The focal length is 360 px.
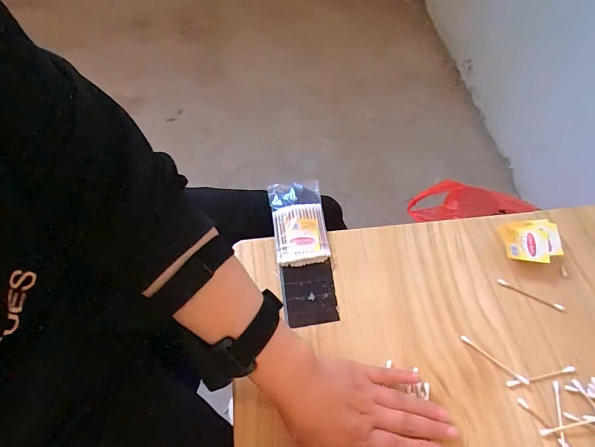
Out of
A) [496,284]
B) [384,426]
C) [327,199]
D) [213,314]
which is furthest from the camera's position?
[327,199]

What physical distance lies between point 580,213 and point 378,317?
0.308m

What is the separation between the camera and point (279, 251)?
431 millimetres

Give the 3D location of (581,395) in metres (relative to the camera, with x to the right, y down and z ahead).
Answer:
(0.281, 0.170, 0.358)

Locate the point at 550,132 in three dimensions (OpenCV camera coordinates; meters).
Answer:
(0.791, -0.284, 1.135)

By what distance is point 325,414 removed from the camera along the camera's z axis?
30.6cm

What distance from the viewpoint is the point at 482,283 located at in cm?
42.2

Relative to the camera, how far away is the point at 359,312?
40.0 cm

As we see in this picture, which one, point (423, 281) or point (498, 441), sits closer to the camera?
point (498, 441)

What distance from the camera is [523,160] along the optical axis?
127.1 centimetres

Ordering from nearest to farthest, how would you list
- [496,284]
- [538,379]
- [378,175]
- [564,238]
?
[538,379]
[496,284]
[564,238]
[378,175]

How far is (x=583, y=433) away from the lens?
0.344m

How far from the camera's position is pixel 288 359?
0.293m

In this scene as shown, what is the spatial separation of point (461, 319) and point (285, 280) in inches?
7.86

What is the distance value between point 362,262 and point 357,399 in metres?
0.157

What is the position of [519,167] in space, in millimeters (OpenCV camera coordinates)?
(796, -200, 1296)

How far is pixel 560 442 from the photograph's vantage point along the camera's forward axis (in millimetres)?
340

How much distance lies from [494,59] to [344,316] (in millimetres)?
1092

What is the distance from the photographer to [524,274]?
422 mm

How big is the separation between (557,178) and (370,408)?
126.7 centimetres

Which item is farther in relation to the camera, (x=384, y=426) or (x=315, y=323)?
(x=315, y=323)

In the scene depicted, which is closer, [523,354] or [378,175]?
[523,354]

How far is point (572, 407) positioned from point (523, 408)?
0.156 feet
